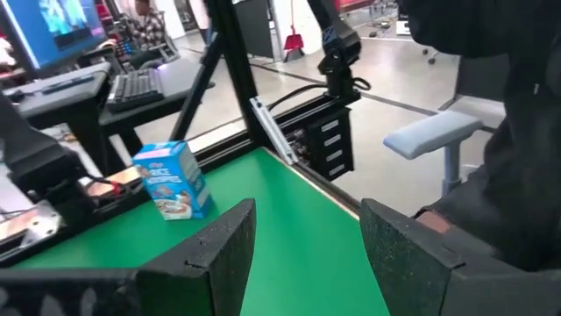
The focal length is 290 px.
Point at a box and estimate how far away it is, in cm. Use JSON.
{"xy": [164, 161], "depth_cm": 39.5}
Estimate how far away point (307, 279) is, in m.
0.323
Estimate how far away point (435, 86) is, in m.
2.710
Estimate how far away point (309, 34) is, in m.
4.431
